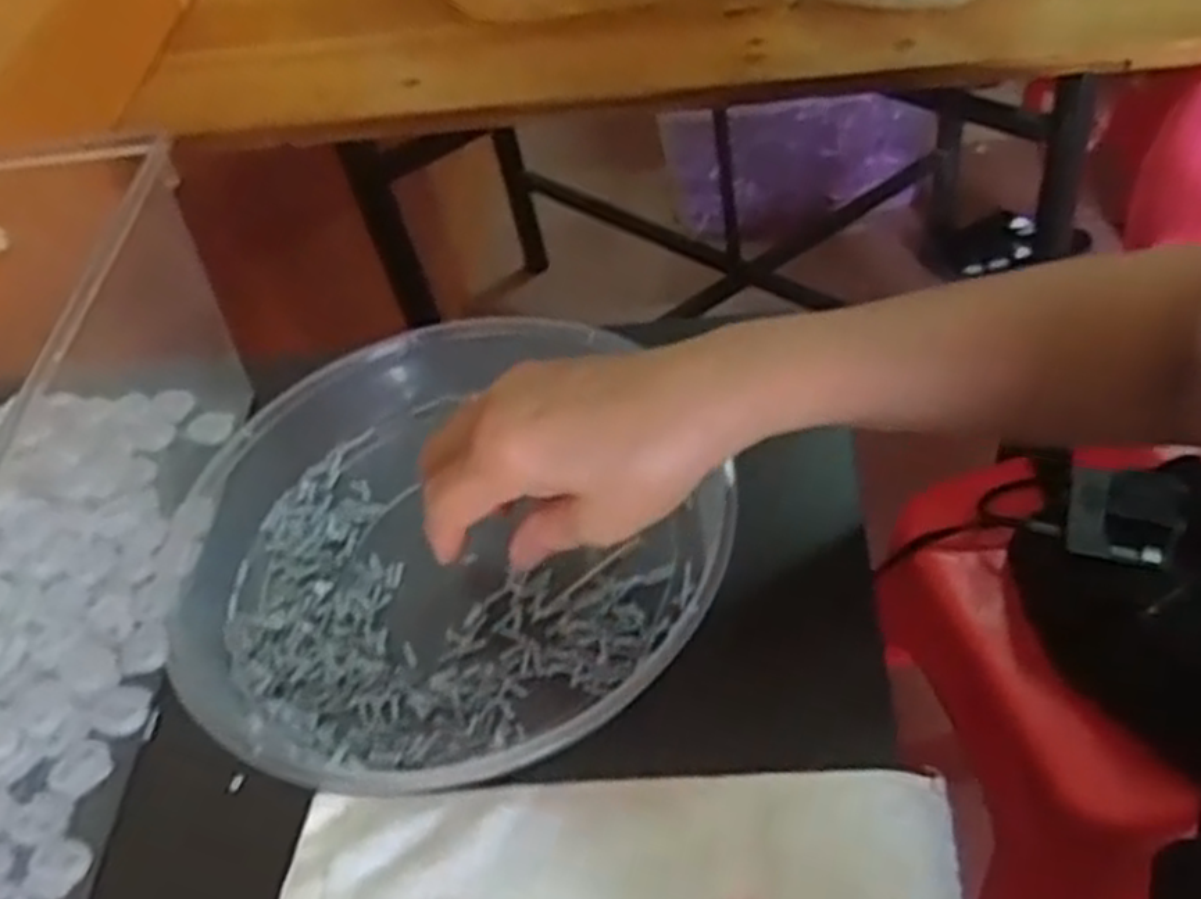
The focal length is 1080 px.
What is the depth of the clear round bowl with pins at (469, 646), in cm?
45.8
